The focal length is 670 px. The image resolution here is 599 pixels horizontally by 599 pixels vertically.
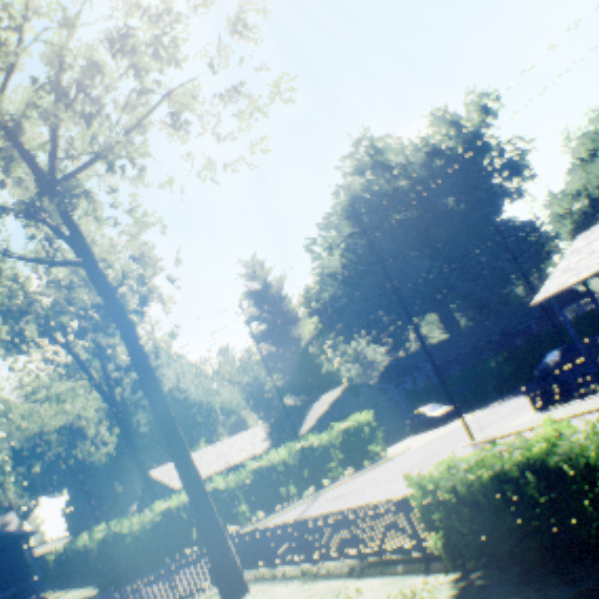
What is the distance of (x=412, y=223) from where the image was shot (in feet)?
258

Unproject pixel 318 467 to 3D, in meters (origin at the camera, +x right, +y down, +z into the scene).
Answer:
(0.88, 10.23, 43.43)

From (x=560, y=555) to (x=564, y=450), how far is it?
5.20ft

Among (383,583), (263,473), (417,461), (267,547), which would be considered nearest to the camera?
(383,583)

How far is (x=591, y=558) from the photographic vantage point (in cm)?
1046

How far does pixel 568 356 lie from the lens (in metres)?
50.2

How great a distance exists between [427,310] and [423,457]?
46.0m

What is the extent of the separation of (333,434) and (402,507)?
30.2m

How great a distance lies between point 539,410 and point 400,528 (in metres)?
18.3

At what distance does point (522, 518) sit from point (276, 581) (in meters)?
10.3

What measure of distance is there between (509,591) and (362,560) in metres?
6.52

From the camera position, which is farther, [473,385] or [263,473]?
[473,385]

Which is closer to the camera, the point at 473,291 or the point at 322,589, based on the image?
the point at 322,589

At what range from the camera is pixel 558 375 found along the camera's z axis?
30453 mm

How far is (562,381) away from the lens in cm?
3038

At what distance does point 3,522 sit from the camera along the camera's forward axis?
48.0 metres

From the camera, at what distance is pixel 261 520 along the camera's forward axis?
38179mm

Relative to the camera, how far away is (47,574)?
7148 centimetres

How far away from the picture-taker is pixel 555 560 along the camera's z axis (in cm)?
1147

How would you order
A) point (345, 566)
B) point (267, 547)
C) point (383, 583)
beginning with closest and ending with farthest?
point (383, 583) < point (345, 566) < point (267, 547)

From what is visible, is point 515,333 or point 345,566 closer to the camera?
point 345,566

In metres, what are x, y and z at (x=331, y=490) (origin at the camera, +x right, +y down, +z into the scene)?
(1.48, 10.43, 39.07)

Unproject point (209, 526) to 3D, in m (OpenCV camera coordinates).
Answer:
(-2.73, 6.45, 19.94)
